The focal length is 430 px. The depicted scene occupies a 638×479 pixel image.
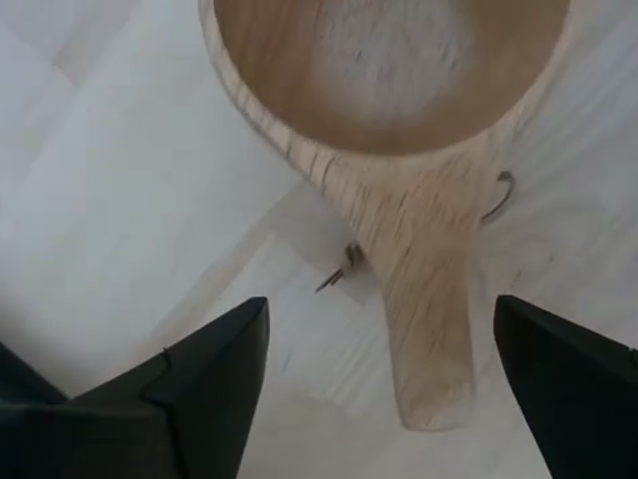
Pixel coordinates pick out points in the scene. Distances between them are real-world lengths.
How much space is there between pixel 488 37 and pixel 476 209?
7.7cm

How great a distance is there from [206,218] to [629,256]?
0.152 m

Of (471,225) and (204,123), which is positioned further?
(204,123)

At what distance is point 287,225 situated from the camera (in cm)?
15.9

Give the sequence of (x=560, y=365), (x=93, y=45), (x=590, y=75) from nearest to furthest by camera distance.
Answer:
(x=560, y=365), (x=590, y=75), (x=93, y=45)

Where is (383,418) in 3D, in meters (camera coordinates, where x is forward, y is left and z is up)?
(0.164, -0.025, -0.069)

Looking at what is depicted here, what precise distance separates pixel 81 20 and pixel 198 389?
0.152 metres

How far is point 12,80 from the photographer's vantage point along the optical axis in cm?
16.6

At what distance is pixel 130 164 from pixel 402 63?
0.105m

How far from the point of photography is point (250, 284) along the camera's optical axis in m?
0.164

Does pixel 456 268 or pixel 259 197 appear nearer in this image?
pixel 456 268

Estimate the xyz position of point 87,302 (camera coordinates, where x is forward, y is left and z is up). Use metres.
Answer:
(0.174, 0.091, -0.025)

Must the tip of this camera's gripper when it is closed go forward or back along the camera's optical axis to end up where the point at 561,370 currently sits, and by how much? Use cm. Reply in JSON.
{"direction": "back", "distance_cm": 3.2}

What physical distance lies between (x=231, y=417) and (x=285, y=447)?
0.338 feet

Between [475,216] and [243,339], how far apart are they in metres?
0.054

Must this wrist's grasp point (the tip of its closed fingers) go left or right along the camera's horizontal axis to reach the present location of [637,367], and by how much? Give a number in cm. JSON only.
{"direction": "right", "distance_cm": 3.4}

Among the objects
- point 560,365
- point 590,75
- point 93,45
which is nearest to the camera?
point 560,365

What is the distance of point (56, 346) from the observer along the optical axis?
178 millimetres

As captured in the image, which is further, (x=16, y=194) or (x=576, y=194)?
(x=16, y=194)

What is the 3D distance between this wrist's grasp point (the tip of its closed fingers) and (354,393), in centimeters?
6.8

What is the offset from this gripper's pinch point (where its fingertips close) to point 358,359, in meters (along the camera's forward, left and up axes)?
(0.054, 0.002, -0.026)

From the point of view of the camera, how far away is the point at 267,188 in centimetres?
15.8

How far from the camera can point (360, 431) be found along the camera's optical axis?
166 millimetres

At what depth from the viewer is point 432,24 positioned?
143mm

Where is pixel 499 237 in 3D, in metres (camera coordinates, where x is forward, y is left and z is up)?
(0.149, -0.064, 0.001)

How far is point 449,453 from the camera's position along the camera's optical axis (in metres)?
0.162

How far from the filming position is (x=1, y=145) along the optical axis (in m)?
0.170
